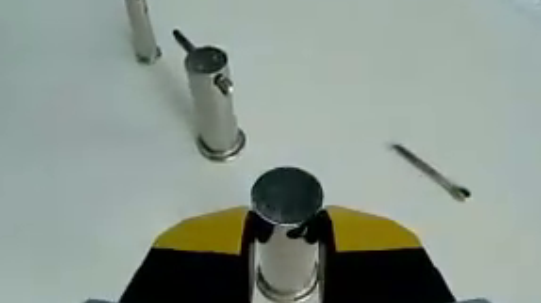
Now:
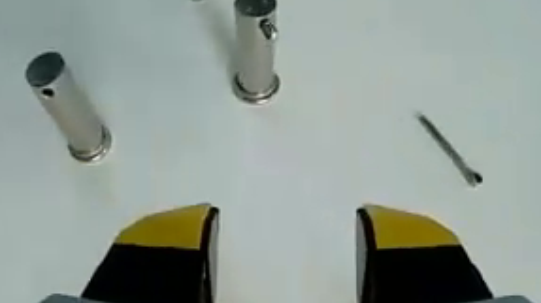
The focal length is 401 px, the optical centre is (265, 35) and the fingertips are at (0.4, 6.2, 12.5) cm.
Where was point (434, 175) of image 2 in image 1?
[418, 197]
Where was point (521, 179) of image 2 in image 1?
[505, 185]
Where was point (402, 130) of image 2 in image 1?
[378, 162]
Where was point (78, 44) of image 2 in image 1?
[36, 120]
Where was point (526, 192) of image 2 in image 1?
[514, 196]
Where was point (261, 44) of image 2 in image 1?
[219, 100]
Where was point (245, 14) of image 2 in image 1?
[198, 72]
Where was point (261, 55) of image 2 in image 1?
[221, 112]
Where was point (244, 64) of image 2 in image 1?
[205, 123]
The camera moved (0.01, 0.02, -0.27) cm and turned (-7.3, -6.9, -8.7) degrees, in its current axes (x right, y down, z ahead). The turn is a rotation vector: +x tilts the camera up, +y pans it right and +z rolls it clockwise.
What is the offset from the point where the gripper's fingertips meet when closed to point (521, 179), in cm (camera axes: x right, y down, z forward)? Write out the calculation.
Same point in image 1: (505, 185)
Lens distortion: too large to triangulate
Estimated depth ≈ 18.2 cm
Right of the camera ≈ 14.4 cm
Down from the camera ≈ 8.2 cm
Offset = (right, down, depth) - fingertips = (14.4, 8.2, 18.2) - (0.4, 6.2, 12.5) = (14.0, 2.0, 5.7) cm
Between the fingers? no
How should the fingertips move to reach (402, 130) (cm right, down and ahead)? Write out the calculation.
Same point in image 1: (378, 162)
Lens distortion: too large to triangulate
Estimated depth ≈ 20.8 cm
Right of the camera ≈ 7.5 cm
Down from the camera ≈ 5.3 cm
Offset = (right, down, depth) - fingertips = (7.5, 5.3, 20.8) - (0.4, 6.2, 12.5) = (7.1, -0.9, 8.3) cm
Between the fingers? no
